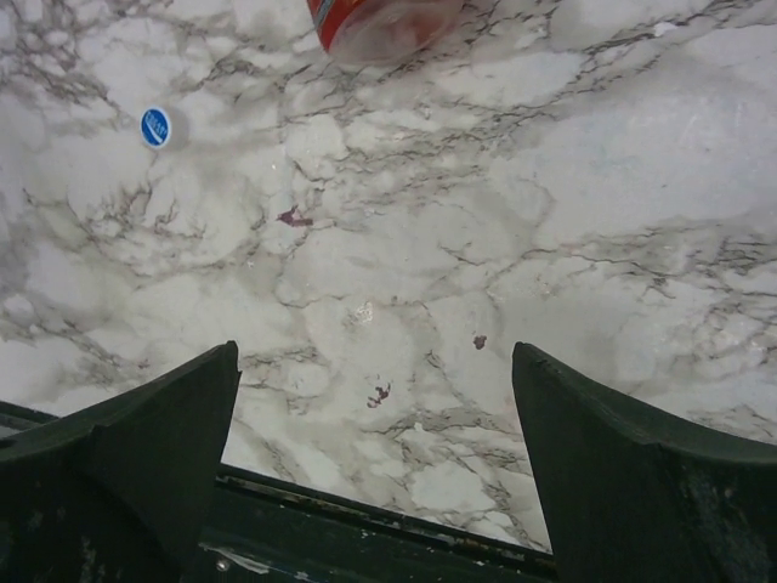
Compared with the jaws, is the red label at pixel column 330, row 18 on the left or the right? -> Easy: left.
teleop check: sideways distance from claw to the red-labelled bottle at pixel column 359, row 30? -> Around 0.9 centimetres left.
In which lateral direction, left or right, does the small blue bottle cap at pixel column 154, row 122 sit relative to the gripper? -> Left, I think.
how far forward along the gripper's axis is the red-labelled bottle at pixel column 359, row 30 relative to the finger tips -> Still 15.7 centimetres.
